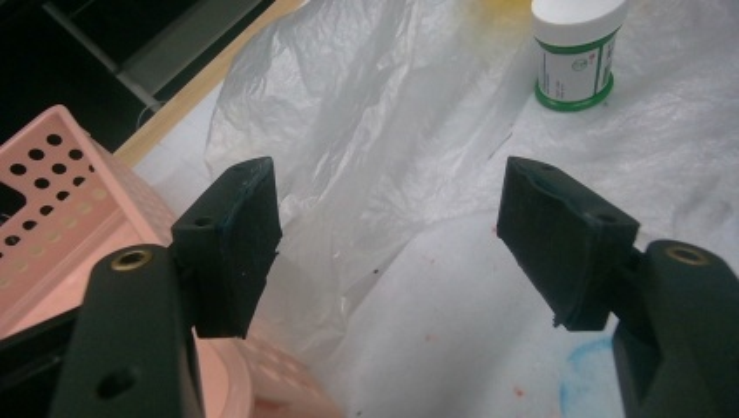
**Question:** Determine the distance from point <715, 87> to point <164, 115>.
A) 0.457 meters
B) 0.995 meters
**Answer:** A

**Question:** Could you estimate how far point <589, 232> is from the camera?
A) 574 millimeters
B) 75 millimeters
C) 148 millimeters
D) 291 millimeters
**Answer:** B

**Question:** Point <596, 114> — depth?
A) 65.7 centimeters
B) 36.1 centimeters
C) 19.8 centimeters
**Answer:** C

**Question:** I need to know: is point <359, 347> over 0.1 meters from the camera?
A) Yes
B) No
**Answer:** A

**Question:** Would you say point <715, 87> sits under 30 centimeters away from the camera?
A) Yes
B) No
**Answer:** A

